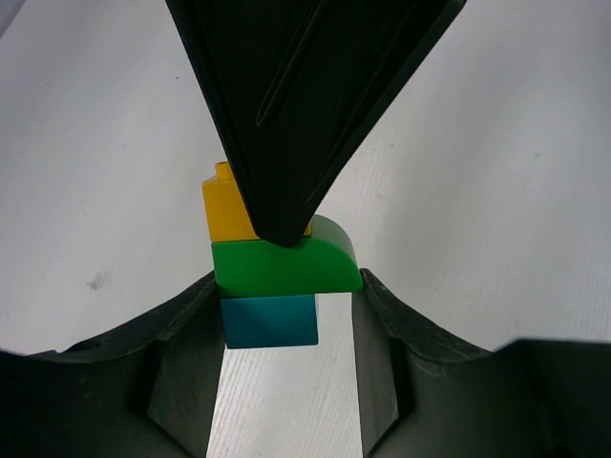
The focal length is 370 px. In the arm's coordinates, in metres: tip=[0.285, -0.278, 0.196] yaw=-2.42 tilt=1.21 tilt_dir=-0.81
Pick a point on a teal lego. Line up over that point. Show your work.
Teal lego: at (277, 320)
Where the gripper would land: (287, 277)
Offset right in the image ≈ 0.000 m
Offset up in the image ≈ -0.018 m
Image right, in the arm's axes = (cos(yaw), sin(yaw)) = (cos(-2.42), sin(-2.42)) = (-0.751, -0.661)
Image up, in the arm's axes = (-sin(yaw), cos(yaw)) = (0.661, -0.751)
Move = offset right · image right + offset up · image up = 0.000 · (-0.751, -0.661) + (-0.018) · (0.661, -0.751) = (-0.012, 0.014) m
New position = tip + move = (0.285, -0.278) + (-0.012, 0.014) = (0.273, -0.264) m
Length of the move = √((-0.012)² + 0.014²) = 0.018 m
Lined up already (within 0.02 m)? 0.018 < 0.02, so yes
